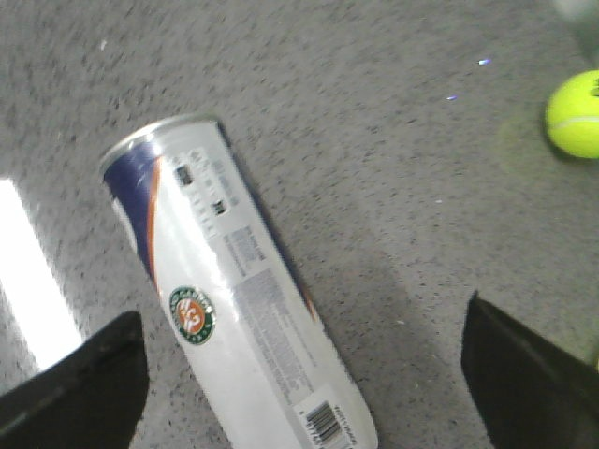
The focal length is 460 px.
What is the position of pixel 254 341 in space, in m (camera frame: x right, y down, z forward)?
(-0.020, 0.062, 0.222)

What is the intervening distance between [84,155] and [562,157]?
1.261ft

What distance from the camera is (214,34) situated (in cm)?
34.5

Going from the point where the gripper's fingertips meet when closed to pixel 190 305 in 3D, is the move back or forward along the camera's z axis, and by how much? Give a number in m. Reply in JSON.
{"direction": "forward", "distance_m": 0.104}

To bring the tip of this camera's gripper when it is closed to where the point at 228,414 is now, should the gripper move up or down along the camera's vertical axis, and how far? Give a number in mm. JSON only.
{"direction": "down", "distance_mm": 66}

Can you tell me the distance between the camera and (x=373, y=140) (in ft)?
1.180

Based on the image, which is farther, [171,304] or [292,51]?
[292,51]

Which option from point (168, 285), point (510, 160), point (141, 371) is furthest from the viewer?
point (510, 160)

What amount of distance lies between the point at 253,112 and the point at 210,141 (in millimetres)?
109

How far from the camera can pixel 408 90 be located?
38.0 cm

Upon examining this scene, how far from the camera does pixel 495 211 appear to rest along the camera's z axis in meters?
0.374

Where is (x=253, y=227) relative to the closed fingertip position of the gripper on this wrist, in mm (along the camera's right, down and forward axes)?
(-25, -25, 116)

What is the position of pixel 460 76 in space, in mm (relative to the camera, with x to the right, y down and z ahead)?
(140, -118, 398)

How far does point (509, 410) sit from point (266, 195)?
0.246m

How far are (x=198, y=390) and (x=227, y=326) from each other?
0.087m

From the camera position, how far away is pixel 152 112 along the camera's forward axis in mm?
319

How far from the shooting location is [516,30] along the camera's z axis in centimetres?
42.7

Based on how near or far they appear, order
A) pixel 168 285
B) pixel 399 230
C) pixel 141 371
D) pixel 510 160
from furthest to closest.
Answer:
1. pixel 510 160
2. pixel 399 230
3. pixel 168 285
4. pixel 141 371

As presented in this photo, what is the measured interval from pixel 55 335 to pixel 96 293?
1.24 inches

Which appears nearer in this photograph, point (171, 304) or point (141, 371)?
point (141, 371)

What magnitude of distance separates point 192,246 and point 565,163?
0.345 m

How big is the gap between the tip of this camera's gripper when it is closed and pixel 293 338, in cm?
11.5

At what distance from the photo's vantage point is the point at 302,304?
0.237m

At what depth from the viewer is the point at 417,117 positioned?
376mm

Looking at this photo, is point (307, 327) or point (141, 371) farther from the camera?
point (307, 327)

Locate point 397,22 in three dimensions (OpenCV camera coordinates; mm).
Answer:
(85, -162, 393)

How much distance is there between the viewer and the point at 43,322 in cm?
27.1
